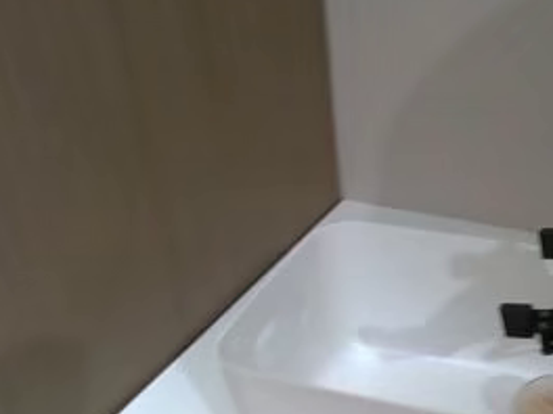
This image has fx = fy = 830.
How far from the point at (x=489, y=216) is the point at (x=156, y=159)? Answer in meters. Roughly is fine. 0.37 meters
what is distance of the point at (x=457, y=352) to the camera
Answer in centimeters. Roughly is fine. It's roughly 66 centimeters from the lens.
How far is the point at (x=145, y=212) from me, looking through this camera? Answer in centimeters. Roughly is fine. It's 66 centimeters away.
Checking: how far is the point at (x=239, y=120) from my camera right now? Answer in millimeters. Looks like 751 millimeters.
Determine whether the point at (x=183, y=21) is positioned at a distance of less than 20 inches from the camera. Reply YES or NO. NO
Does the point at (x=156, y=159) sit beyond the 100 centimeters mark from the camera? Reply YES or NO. NO
